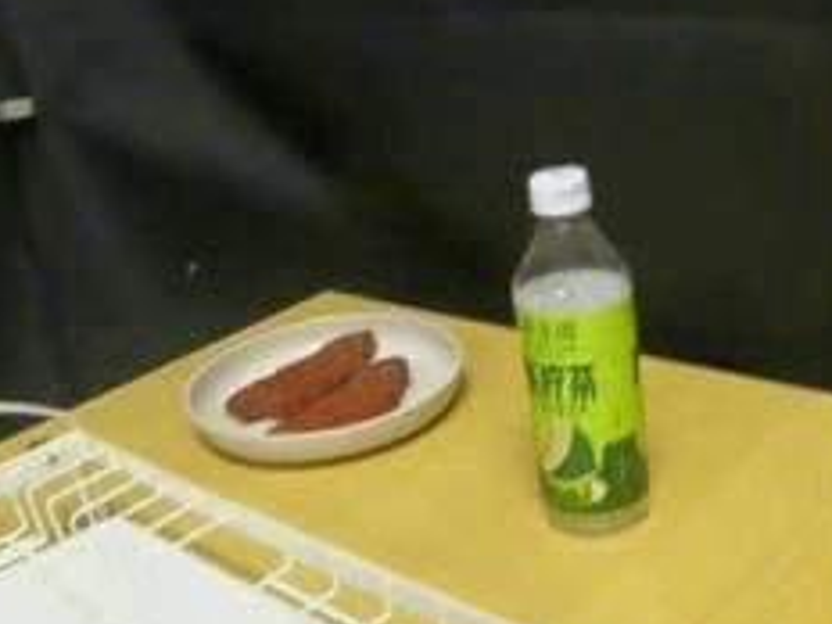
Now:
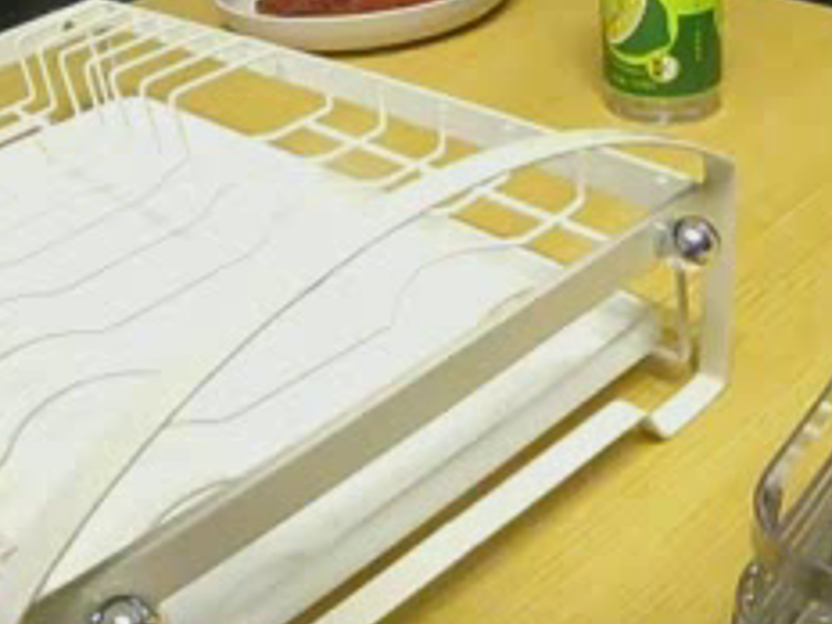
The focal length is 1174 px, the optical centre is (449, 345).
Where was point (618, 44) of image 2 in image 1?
[551, 469]
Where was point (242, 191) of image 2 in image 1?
[220, 613]
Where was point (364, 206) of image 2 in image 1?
out of view
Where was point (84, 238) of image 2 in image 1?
out of view
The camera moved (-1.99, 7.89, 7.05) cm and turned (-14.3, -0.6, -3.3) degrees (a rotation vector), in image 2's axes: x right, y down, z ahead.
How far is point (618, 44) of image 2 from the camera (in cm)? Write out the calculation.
In image 1: (551, 469)
Lens distortion: too large to triangulate
Depth ≈ 51.0 cm
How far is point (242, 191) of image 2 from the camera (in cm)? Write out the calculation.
In image 1: (220, 613)
Lens distortion: too large to triangulate
Depth ≈ 50.4 cm
